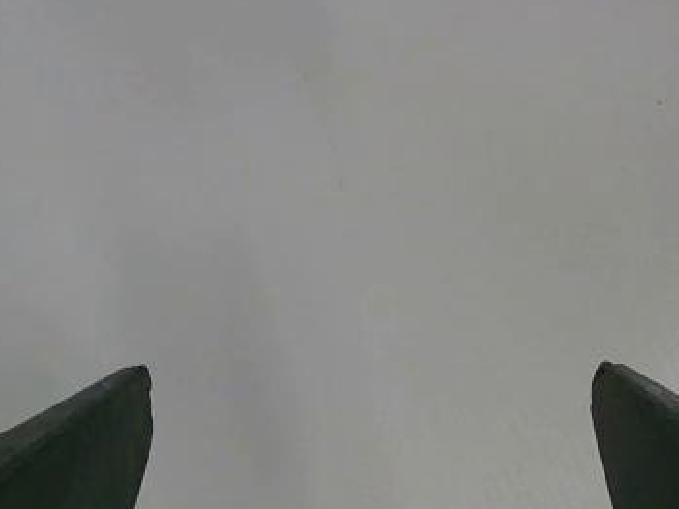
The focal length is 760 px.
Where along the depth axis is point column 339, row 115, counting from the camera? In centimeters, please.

35.2 centimeters

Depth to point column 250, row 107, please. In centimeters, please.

35.8 centimeters

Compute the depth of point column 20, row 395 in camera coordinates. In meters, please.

0.339 meters

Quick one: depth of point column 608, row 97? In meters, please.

0.341 meters

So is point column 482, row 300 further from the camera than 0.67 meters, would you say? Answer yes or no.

no

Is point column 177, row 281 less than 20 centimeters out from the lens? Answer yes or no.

no

